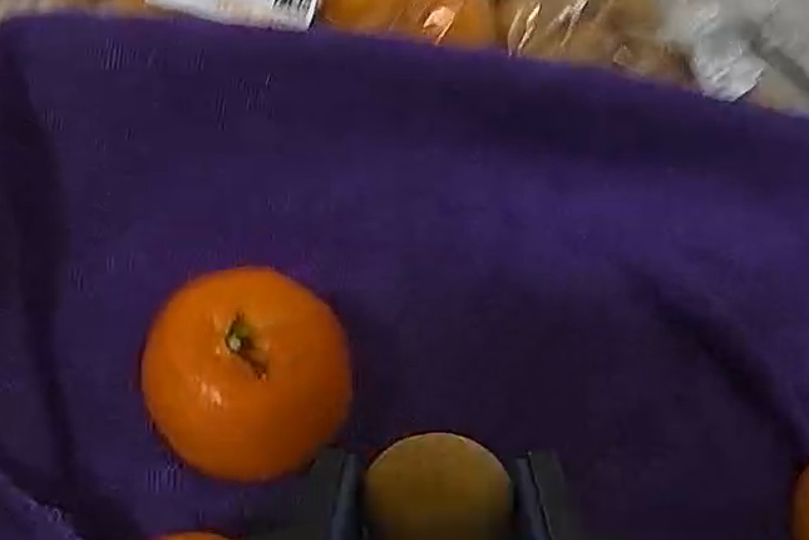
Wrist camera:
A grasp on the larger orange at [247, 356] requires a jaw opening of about 4 cm.
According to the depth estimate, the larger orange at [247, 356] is 14 cm from the camera.
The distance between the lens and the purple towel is 22 cm.
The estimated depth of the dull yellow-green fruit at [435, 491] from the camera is 11 cm.
